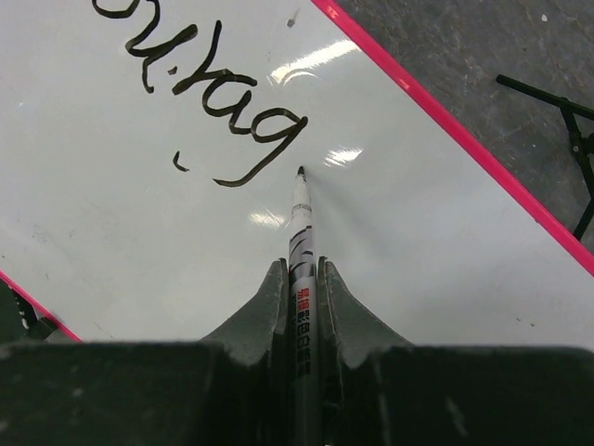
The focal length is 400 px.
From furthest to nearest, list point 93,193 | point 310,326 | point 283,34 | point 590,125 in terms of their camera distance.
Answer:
point 590,125 > point 93,193 > point 283,34 > point 310,326

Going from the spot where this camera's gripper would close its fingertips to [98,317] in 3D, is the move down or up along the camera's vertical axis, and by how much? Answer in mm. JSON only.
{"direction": "down", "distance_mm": 50}

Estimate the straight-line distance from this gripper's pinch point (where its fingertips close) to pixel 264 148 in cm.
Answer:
7.1

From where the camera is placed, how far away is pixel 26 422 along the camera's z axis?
30 mm

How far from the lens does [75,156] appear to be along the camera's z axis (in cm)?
23.4

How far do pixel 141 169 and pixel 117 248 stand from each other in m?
0.06

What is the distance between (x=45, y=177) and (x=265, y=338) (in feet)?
0.76

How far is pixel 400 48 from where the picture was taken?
1.265ft

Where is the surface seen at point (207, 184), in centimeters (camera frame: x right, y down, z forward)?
(-4.7, -2.0, 21.1)

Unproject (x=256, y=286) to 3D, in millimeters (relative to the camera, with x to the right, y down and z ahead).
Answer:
(-22, 36, 227)

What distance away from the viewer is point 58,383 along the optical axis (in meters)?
0.03

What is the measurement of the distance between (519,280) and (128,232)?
213mm

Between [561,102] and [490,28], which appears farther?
[490,28]

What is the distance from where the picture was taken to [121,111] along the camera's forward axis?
21.2 cm

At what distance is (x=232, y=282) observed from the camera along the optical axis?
0.23m

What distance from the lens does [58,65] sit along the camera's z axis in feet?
0.70

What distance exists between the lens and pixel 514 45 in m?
0.40

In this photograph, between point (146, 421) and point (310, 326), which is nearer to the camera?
point (146, 421)

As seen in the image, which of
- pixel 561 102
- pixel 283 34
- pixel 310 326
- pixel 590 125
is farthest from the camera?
pixel 590 125

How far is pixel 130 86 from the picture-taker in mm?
204

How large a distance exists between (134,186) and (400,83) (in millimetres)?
154

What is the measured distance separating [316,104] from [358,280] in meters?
0.09

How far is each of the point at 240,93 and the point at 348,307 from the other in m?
0.13

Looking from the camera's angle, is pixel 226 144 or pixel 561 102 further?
pixel 561 102

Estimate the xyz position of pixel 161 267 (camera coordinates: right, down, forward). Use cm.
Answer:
(-8.2, 2.7, 24.6)

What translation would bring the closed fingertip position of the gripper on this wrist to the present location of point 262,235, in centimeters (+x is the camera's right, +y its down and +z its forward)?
(-2.2, -1.1, 6.3)

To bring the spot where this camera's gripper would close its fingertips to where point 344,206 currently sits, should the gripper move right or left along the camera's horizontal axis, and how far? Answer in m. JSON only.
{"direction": "right", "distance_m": 0.019}
